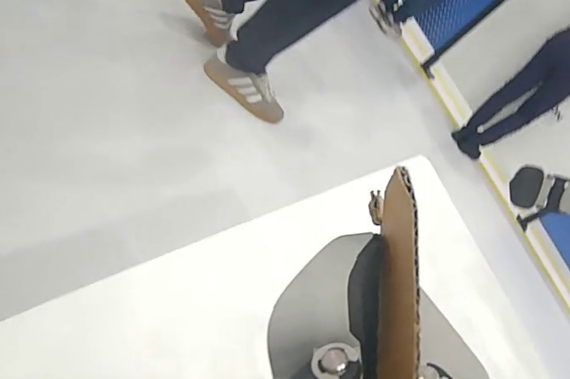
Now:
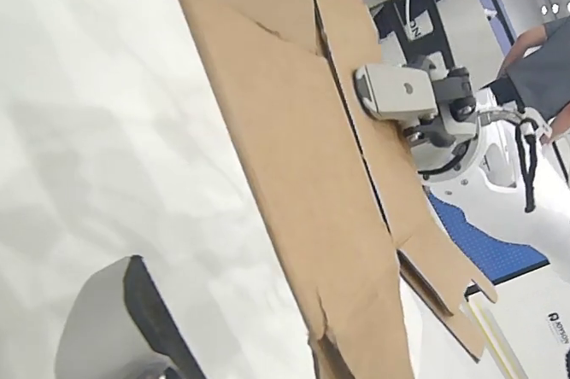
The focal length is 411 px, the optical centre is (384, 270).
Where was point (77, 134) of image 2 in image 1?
hidden
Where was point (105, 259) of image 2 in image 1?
hidden
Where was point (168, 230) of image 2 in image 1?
hidden
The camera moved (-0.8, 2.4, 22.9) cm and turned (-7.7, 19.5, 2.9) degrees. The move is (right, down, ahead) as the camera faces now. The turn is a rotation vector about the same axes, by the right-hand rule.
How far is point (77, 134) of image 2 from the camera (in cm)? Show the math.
Match in image 1: hidden, so can't triangulate
Depth ≈ 26.2 cm
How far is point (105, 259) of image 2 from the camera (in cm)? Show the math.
Match in image 1: hidden, so can't triangulate
Depth ≈ 25.0 cm
